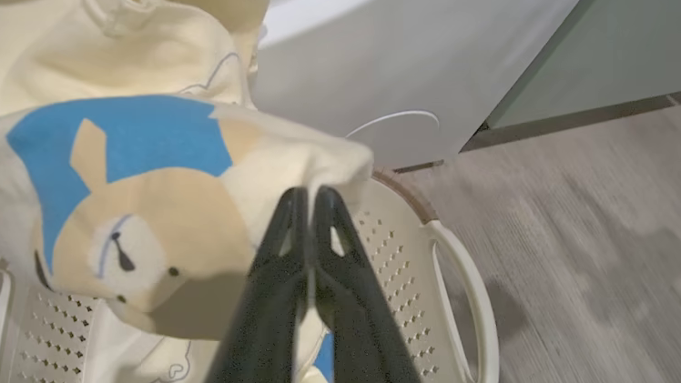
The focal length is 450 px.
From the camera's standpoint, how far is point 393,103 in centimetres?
36.1

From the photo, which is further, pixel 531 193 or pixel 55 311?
pixel 531 193

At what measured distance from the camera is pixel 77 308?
355mm

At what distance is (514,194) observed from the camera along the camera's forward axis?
54.5cm

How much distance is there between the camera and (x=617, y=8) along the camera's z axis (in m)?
0.335

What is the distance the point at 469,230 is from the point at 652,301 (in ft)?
0.694

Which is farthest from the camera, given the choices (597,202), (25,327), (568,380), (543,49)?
(597,202)

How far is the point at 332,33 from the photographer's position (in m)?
0.263

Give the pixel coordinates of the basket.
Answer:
[462, 272]

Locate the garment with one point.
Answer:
[125, 181]

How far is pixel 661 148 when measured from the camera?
0.631m

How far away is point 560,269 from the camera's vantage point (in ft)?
1.672

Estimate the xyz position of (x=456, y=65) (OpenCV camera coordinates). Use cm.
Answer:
(8.9, -9.6, 34.0)

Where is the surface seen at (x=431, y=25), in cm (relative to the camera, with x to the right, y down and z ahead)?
(6.0, -10.8, 28.5)

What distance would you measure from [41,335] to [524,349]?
16.56 inches

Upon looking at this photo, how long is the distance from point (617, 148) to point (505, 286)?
288 millimetres

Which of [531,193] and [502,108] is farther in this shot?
[531,193]

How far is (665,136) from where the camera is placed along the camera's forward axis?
25.31 inches

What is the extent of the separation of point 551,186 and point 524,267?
122mm
